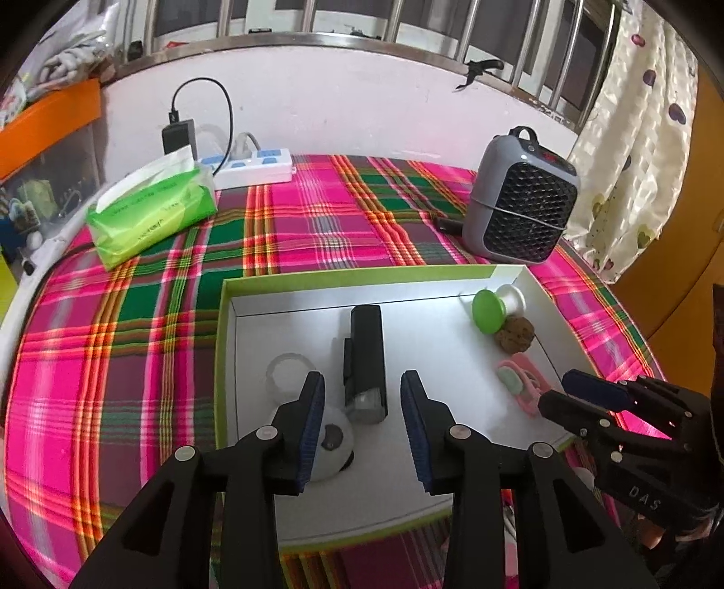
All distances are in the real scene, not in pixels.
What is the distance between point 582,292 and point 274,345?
362 mm

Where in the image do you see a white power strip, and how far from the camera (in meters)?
(252, 166), 0.294 meters

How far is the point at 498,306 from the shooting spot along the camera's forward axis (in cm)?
18.4

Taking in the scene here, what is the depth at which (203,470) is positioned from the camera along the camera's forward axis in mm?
62

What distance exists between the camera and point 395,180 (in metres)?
0.382

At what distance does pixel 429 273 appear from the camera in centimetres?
19.5

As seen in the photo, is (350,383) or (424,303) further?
(424,303)

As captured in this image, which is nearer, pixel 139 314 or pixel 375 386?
pixel 375 386

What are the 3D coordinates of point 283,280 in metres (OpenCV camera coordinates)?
(-0.048, -0.017, 0.164)

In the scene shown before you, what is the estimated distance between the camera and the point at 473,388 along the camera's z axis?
0.170 m

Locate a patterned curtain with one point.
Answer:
(634, 136)

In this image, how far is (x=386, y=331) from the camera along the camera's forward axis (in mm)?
190

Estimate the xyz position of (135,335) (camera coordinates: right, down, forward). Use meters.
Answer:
(-0.164, 0.019, 0.152)

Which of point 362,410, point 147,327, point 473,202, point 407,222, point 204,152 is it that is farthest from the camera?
point 204,152

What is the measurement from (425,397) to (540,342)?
169 mm

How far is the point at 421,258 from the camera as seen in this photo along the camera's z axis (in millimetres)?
255

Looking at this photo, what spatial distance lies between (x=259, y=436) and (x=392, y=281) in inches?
5.51

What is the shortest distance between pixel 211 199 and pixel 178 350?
6.11 inches

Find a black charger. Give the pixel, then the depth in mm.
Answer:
(178, 136), 238 mm

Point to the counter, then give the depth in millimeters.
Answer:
(316, 228), 261 millimeters

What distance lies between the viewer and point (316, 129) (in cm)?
40.2

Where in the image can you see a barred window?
(363, 23)
